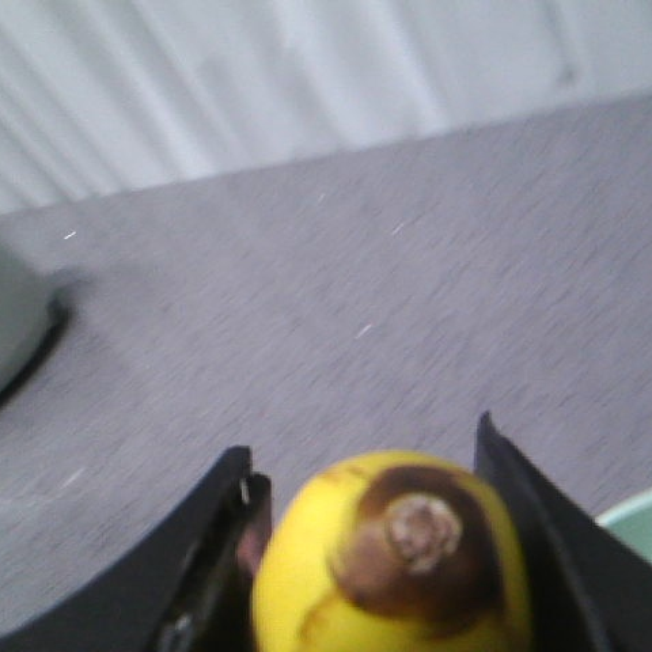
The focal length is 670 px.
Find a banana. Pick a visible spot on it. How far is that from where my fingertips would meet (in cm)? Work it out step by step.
Where the fingertips would meet: pixel (372, 493), depth: about 11.7 cm
Banana: pixel (394, 556), depth: about 7.8 cm
Ahead = object depth - fingertip depth = 7.8 - 11.7 = -3.9 cm
Right of the fingertips: about 0.2 cm
Down from the fingertips: about -0.3 cm
Straight-line distance = sqrt(ahead^2 + right^2 + down^2) = sqrt((-3.9)^2 + 0.2^2 + (-0.3)^2) = 3.9 cm
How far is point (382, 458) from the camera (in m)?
0.10
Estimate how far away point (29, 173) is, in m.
1.10
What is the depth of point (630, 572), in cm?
7.3
